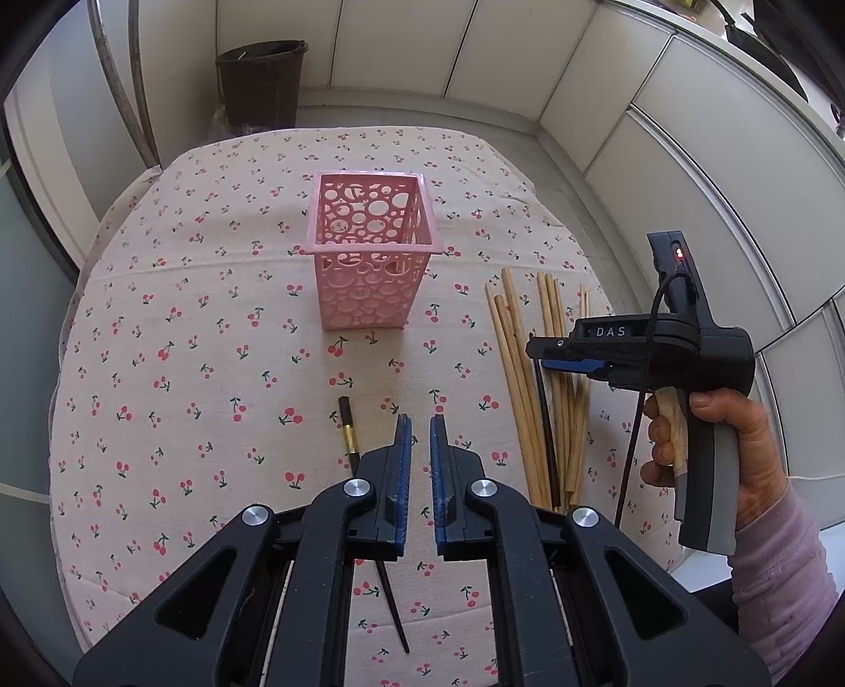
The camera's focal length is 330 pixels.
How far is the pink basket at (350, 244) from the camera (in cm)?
18.4
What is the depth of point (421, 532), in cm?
19.9
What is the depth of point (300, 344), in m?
0.242
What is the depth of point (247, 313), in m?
0.241
